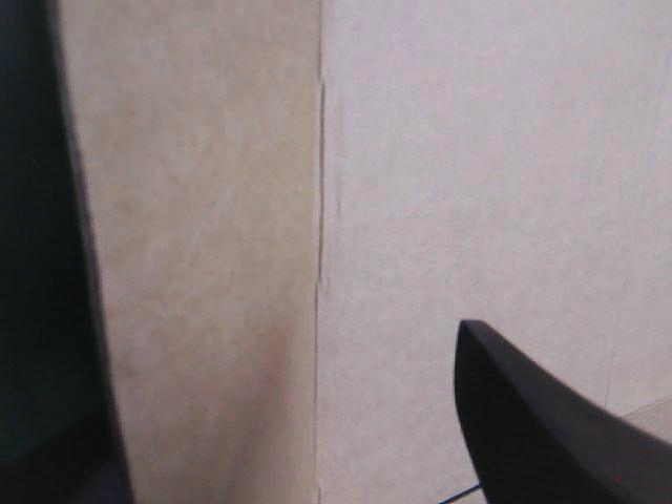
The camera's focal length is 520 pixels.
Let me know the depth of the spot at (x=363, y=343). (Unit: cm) 19.3 cm
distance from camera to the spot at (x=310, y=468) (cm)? 18.1 cm
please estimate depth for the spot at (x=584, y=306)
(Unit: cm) 25.8 cm
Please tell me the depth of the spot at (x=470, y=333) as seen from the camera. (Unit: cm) 10.7 cm
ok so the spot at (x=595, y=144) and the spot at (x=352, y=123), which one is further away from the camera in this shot The spot at (x=595, y=144)
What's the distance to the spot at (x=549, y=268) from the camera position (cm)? 23.7 cm
